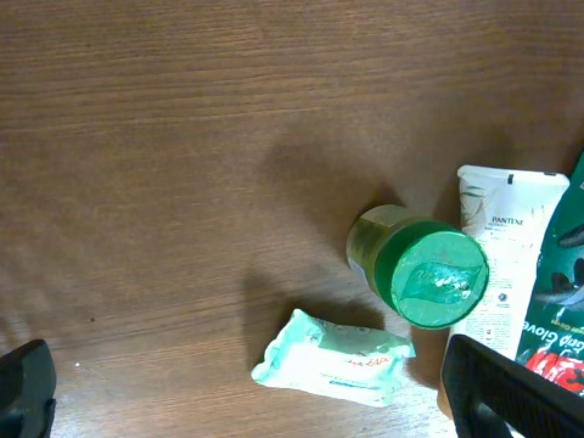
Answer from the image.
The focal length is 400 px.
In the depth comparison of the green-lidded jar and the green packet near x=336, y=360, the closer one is the green-lidded jar.
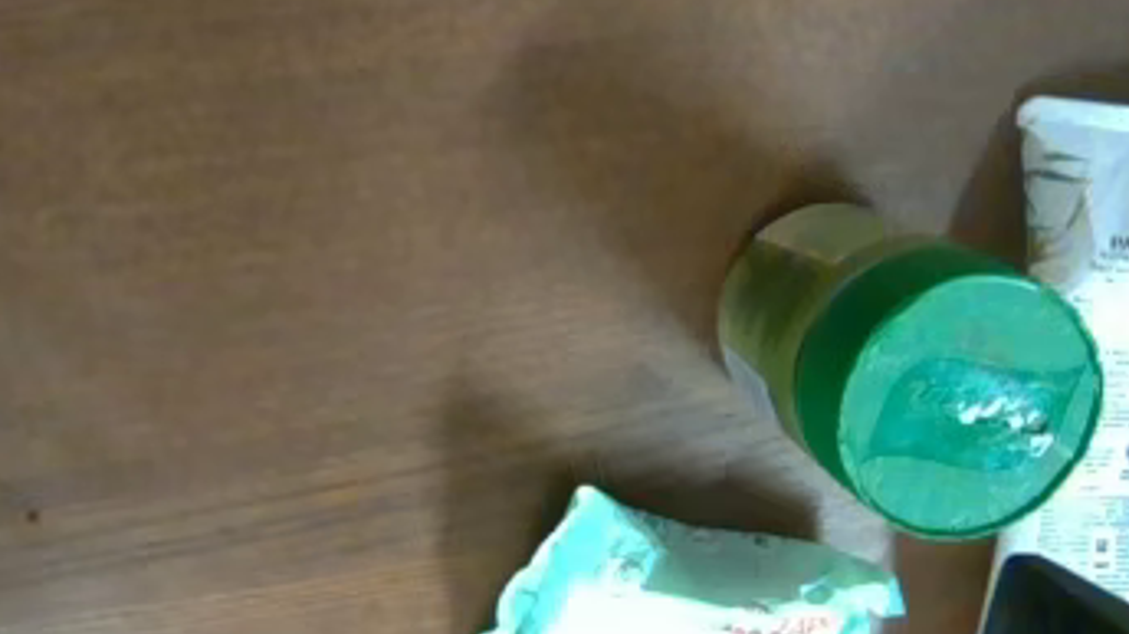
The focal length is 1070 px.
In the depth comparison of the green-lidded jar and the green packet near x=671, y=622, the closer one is the green-lidded jar.
